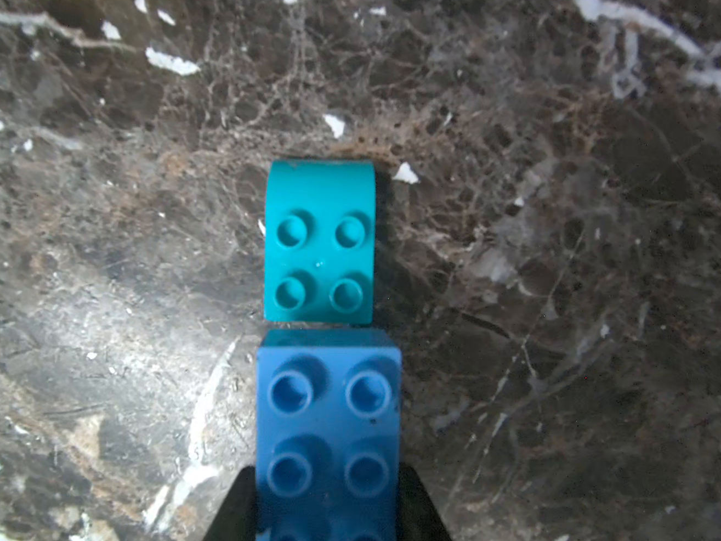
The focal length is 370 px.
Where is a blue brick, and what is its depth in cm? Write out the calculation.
Pixel: (327, 372)
Edge pixels: (256, 460), (397, 461)
Apparent size = √((397 − 256)² + (461 − 460)²) = 141 px
Actual size ≈ 3.0 cm
Depth = focal length × actual size ÷ apparent size = 370 × 3.0 ÷ 141 = 7.9 cm
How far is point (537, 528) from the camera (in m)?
0.129
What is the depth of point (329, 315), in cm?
10.8
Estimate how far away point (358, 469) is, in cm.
7.8
